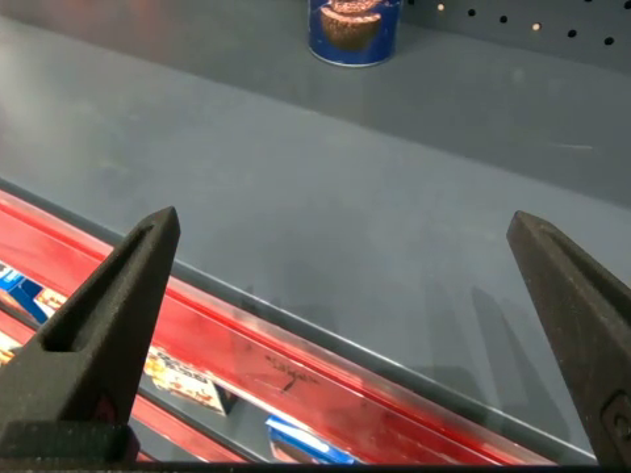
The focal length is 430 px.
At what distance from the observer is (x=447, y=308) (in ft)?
0.665

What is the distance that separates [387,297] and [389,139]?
4.93 inches

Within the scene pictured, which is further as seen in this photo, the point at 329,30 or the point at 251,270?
the point at 329,30

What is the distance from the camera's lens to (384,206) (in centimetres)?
24.7

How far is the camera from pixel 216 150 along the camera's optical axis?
0.279 meters

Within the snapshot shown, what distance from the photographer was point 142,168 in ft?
0.879

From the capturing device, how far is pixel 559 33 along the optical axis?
37.8cm

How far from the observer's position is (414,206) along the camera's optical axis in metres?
0.247

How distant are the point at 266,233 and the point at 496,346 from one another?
12.7 cm

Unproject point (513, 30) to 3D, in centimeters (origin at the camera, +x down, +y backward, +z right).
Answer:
(-18.7, -38.7, 18.0)

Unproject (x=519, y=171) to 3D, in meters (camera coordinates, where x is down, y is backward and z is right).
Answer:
(-0.041, -0.270, 0.129)

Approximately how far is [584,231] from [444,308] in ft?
0.335

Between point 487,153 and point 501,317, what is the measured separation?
124 millimetres

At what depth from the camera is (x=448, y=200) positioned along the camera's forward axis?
9.89 inches

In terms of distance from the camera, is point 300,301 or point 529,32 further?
point 529,32

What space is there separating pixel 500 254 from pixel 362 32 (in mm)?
220

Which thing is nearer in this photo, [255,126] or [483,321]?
[483,321]

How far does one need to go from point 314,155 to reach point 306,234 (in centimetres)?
6.6

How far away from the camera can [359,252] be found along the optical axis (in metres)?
0.225

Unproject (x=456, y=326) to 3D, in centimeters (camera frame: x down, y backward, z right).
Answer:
(4.2, -19.8, 6.5)

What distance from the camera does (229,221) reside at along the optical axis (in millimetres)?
240
